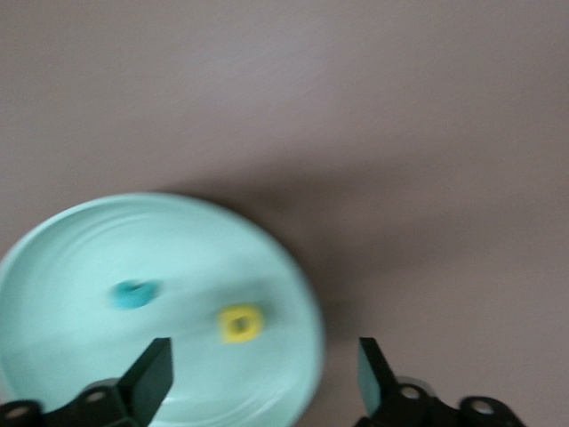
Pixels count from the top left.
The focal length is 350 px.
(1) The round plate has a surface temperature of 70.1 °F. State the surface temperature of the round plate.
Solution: 70.1 °F
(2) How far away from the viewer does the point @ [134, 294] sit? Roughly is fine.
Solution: ~22 centimetres.
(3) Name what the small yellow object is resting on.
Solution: A pale turquoise plate
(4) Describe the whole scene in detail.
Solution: A round, pale turquoise plate lies on a plain brownish-grey surface, with a small blue object and a small yellow object with a dark centre on it. Two black gripper fingers reach in from the bottom edge, and a soft shadow falls to the right of the plate. The image is somewhat blurry.
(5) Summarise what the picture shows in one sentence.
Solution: A blurry view past two black gripper fingers shows a pale turquoise plate holding a small blue object and a small yellow object on a plain brownish-grey surface.
